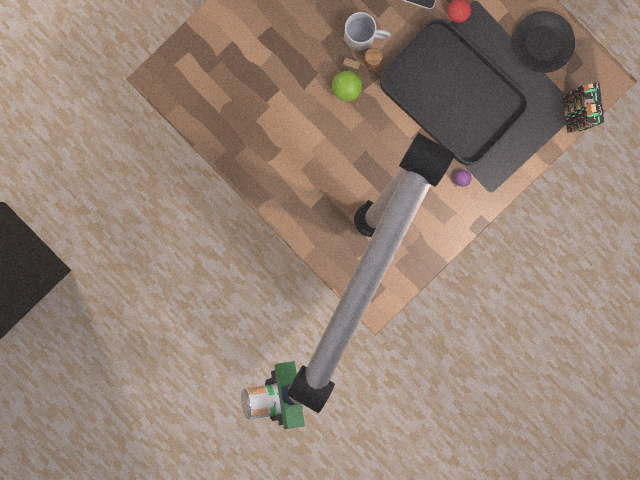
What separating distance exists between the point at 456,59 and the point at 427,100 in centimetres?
12.1

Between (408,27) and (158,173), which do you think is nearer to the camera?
(408,27)

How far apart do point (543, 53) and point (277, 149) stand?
680 mm

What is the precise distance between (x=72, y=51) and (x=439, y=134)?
1.27m

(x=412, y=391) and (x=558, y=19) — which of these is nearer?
(x=558, y=19)

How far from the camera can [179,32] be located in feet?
7.29

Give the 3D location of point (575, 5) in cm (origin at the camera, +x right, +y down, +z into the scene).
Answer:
(79.0, -72.5, 285.5)

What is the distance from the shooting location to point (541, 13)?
2207mm

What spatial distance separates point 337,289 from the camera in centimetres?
222.7

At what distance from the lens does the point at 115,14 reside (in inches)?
112.41

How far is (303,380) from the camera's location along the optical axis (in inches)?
65.54

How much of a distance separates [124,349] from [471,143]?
1.30 m

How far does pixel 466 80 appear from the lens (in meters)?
2.22

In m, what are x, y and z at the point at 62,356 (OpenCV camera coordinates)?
(-0.799, 0.361, 2.862)

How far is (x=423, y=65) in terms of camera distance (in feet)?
7.28

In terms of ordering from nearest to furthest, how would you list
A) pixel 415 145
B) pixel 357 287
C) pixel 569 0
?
pixel 415 145 → pixel 357 287 → pixel 569 0

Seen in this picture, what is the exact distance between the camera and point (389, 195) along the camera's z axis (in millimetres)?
1738

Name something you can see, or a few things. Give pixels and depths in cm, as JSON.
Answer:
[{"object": "box", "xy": [583, 108], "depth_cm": 206.9}, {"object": "tray", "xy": [453, 91], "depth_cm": 221.9}]
